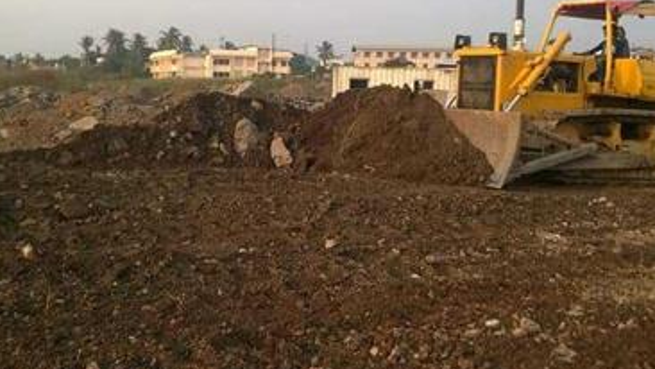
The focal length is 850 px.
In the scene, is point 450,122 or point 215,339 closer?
point 215,339

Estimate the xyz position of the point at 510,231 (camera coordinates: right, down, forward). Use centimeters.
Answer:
(159, 41, 747)

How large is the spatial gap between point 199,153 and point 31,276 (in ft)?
20.5

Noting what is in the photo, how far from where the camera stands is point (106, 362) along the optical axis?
4.15 meters

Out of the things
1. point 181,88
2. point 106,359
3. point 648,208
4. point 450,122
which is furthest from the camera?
point 181,88

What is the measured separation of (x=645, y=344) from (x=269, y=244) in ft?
9.90

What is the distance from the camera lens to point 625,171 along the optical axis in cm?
1111

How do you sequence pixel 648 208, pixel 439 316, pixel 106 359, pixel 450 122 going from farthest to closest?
pixel 450 122 > pixel 648 208 > pixel 439 316 > pixel 106 359

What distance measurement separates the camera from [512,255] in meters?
6.58

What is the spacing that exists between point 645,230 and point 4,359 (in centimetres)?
575

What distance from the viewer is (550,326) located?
15.7 ft

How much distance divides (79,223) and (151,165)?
163 inches

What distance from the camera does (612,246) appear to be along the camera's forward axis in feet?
22.9

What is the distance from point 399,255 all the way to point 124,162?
606 centimetres

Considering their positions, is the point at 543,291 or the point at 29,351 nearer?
the point at 29,351

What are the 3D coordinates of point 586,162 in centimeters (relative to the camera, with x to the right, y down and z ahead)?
(321, -28, 1068)

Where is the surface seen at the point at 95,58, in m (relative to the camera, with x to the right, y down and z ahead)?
(-20.93, -11.38, 75.31)

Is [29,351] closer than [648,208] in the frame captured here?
Yes

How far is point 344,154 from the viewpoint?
10.9m

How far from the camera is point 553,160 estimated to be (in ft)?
33.8

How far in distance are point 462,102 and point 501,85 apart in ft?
2.17

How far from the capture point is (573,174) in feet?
35.5

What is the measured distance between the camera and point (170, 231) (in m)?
7.04
